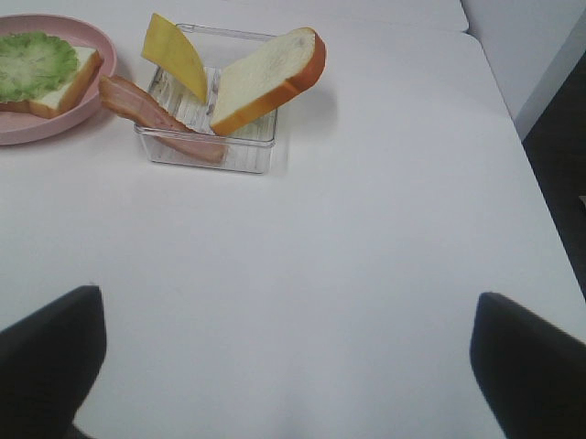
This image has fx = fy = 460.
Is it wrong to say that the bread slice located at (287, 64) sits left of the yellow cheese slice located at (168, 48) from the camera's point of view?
Yes.
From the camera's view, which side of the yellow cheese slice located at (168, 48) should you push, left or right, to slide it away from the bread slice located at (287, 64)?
Right.
